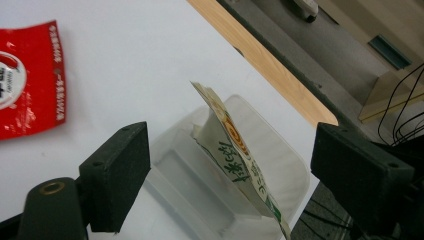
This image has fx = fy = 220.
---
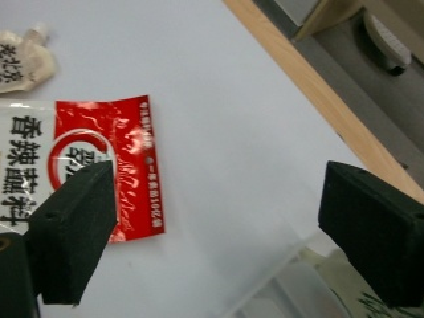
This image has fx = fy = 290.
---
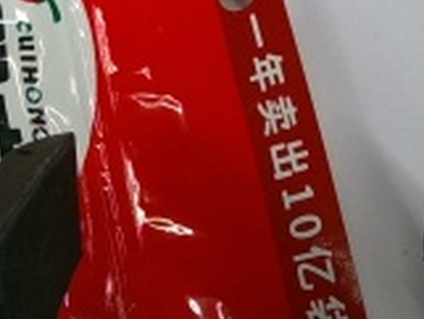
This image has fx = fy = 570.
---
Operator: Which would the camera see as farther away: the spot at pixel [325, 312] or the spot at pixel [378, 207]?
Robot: the spot at pixel [378, 207]
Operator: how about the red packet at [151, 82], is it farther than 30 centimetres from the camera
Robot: nope
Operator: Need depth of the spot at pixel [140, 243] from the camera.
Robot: roughly 11.5 centimetres
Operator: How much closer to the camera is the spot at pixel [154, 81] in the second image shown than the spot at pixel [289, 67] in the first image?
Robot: 101.8 centimetres
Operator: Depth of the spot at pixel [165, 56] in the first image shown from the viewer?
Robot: roughly 34.3 centimetres
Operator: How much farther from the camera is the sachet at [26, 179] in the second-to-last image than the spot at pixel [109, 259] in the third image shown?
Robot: 13.3 centimetres
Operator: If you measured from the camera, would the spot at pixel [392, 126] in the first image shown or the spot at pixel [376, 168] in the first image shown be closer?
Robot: the spot at pixel [376, 168] in the first image shown
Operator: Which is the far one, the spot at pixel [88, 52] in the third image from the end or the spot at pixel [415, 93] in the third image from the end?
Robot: the spot at pixel [415, 93] in the third image from the end
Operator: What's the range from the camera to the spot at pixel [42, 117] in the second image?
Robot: roughly 28.2 centimetres
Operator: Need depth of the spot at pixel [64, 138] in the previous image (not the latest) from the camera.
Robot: roughly 28.0 centimetres
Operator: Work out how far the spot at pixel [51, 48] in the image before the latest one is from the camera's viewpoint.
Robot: roughly 32.6 centimetres
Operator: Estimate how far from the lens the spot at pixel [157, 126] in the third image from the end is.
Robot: roughly 29.1 centimetres
